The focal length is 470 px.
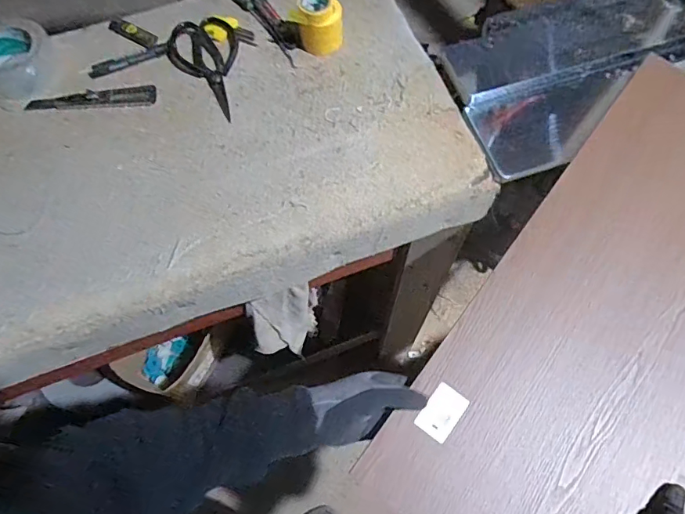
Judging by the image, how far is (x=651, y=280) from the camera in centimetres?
60.3

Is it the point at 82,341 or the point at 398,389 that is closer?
the point at 398,389

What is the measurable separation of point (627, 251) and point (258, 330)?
59.8 cm

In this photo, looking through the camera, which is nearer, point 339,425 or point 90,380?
point 339,425

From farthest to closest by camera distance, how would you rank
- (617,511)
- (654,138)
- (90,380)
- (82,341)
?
(90,380)
(654,138)
(82,341)
(617,511)

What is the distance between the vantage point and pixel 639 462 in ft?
1.686

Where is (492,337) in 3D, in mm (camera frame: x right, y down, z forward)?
(187, 102, 574)

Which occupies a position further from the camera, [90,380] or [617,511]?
[90,380]

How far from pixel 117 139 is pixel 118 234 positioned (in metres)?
0.160

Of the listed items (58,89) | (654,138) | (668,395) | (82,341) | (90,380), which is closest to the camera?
(668,395)

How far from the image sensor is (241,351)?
4.213 ft

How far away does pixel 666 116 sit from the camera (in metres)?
0.706

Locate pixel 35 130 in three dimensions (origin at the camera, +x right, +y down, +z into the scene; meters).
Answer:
(-0.460, -0.185, 0.736)

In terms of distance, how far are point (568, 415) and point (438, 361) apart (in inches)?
6.52

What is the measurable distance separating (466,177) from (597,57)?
329 mm

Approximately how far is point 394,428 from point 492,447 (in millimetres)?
116

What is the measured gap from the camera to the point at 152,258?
2.090ft

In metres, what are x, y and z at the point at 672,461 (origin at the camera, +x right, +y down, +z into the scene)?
(0.386, 0.240, 0.517)

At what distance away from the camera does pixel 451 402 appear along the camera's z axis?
54.0cm

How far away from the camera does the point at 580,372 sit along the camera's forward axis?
0.554 meters

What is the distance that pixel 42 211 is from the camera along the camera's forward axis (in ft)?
2.284

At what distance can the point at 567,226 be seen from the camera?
63.1 centimetres

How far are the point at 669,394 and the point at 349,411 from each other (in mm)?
395
